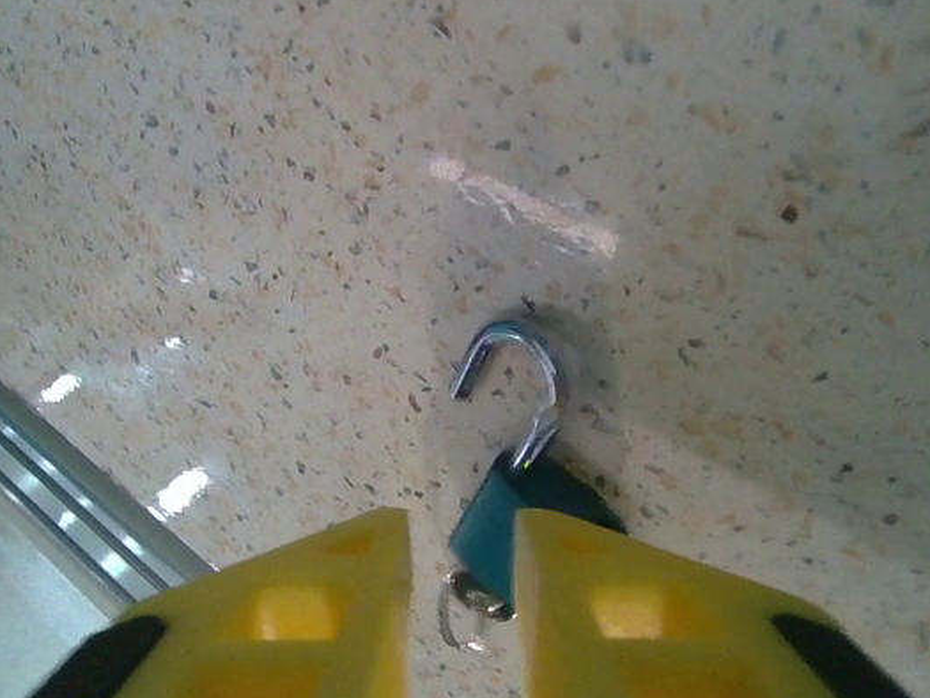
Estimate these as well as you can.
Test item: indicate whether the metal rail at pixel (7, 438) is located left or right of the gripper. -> left
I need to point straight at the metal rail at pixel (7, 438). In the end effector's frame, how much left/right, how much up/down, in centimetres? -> 18.0 centimetres to the left / 10.4 centimetres down
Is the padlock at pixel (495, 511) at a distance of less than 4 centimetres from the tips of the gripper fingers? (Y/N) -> Y
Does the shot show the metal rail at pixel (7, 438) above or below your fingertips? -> above
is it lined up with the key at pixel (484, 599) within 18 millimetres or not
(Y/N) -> N
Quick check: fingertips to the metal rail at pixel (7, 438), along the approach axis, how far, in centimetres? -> 15.0 centimetres
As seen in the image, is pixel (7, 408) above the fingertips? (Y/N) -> Y
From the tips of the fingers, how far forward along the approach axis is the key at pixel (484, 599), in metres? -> 0.023 metres
